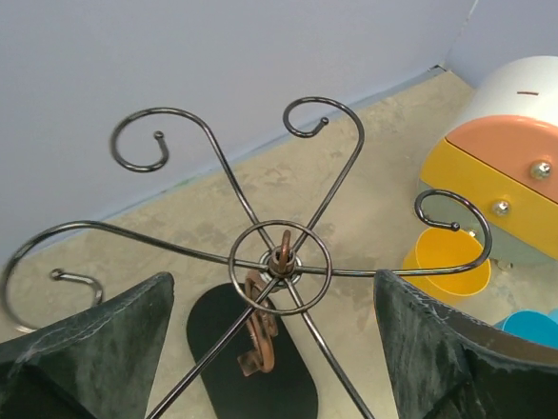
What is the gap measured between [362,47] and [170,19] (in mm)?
368

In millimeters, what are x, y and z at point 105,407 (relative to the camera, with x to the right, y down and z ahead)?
(-44, 50, 93)

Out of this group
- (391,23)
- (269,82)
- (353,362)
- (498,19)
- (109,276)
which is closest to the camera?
(353,362)

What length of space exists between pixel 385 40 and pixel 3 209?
661mm

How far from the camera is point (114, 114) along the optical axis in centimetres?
46.7

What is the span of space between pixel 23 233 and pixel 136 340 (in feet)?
1.650

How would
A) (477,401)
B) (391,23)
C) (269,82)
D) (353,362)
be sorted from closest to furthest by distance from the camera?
(477,401)
(353,362)
(269,82)
(391,23)

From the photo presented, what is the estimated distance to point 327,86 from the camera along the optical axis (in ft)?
2.234

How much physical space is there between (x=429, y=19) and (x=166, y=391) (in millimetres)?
789

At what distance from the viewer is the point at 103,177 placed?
1.722 ft

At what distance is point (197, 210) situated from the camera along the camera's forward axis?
0.588 metres

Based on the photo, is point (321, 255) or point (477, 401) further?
point (321, 255)

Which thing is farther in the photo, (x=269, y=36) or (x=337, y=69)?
(x=337, y=69)

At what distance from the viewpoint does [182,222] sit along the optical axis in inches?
22.59

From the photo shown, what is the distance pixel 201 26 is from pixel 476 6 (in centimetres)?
64.7

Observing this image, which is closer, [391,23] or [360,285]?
[360,285]

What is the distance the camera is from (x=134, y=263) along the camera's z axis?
0.531 metres

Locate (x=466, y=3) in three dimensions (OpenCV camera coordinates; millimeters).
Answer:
(389, -429, 756)

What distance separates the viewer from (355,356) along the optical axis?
486 millimetres

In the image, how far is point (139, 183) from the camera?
57.4cm

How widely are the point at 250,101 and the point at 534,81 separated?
391 millimetres

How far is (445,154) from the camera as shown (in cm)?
48.4

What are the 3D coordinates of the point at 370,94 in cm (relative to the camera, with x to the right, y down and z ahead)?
(19.5, -24.3, 78.0)
